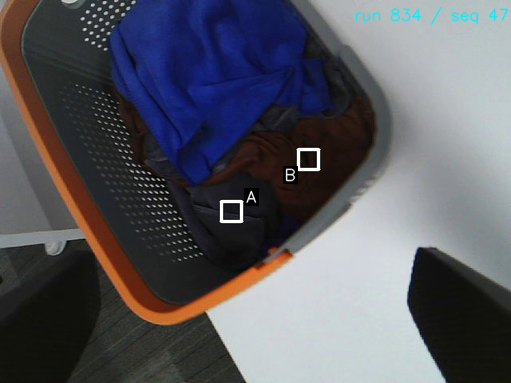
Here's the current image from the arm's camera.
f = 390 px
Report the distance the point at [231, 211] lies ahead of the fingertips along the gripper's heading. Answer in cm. About 28.4 cm.
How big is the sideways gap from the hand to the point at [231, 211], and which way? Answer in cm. Left: 2.0 cm.
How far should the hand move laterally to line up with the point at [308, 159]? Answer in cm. Right: 6.3 cm.
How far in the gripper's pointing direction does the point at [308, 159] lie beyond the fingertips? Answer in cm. About 30.4 cm.
